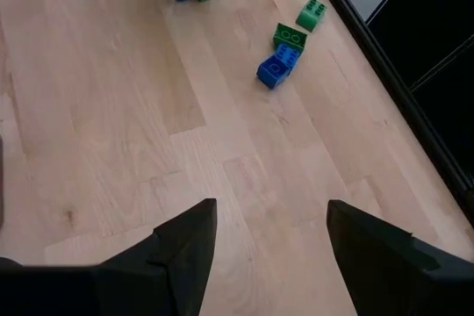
**Question:** would 80 centimetres of forward travel leave the gripper short of the green studded plastic brick seen at <289, 36>
(yes/no)
**Answer:** No.

**Question:** how far left or right do the fingers have to go to be in line with the green studded plastic brick seen at <289, 36>
No need to be exact.
**Answer:** 5 centimetres right.

**Question:** In tool terms, how much left/right and up/down until the tool tip points at the blue brick seen at <287, 53>? No need to be exact.
**Answer:** 4 centimetres right, then 6 centimetres up.

**Question:** Is the separation between the blue block seen at <274, 70> and the tool tip below 58 centimetres? (yes/no)
**Answer:** Yes.

**Question:** In the gripper's frame of reference, is the green studded plastic brick seen at <289, 36> up or down from the jaws' axis, and how much? No need to be exact.
**Answer:** 8 centimetres up.

**Question:** In the direction the gripper is pointing, how far off is the blue brick seen at <287, 53>? No need to be exact.
**Answer:** 34 centimetres.

